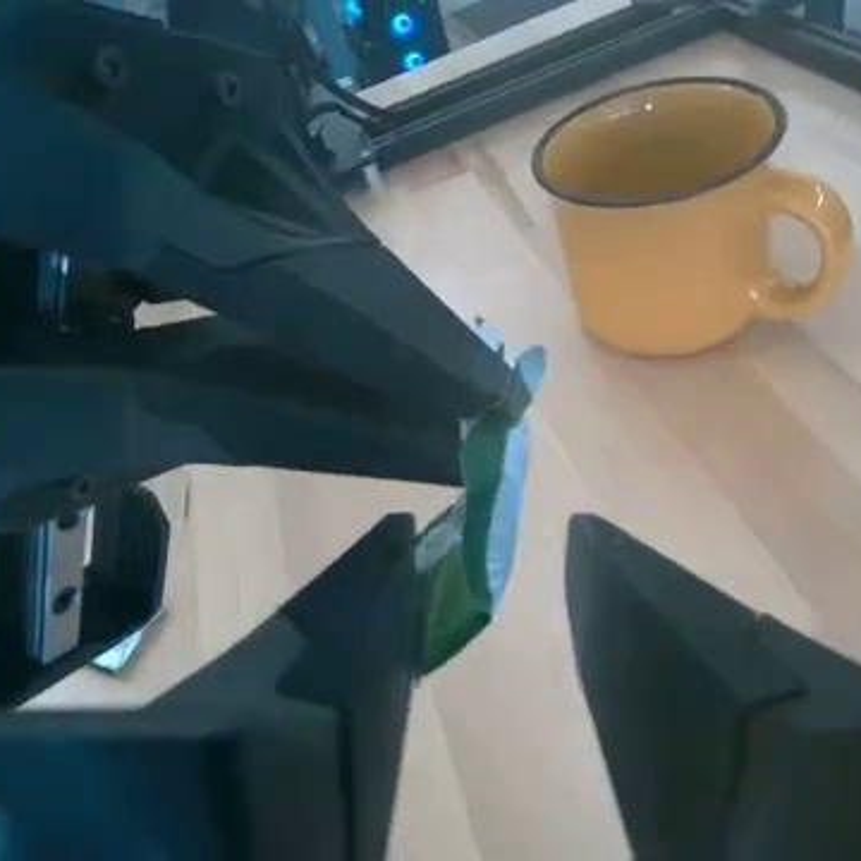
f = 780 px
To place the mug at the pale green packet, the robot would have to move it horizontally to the left in the image.
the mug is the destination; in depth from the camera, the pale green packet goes farther
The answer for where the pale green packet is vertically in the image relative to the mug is down.
